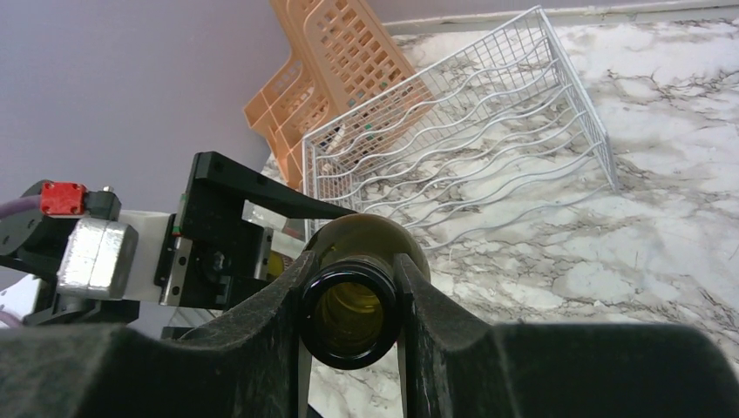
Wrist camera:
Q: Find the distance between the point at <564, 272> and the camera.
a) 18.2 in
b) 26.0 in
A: a)
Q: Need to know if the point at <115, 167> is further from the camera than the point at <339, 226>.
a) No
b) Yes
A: b)
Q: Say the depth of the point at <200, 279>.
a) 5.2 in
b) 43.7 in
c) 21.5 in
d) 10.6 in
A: d)
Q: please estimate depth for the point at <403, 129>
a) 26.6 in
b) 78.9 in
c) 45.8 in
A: a)
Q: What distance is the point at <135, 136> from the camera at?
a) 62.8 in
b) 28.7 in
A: b)
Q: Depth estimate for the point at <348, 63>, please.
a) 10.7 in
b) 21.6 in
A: b)
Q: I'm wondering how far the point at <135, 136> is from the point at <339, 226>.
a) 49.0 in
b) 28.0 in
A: b)
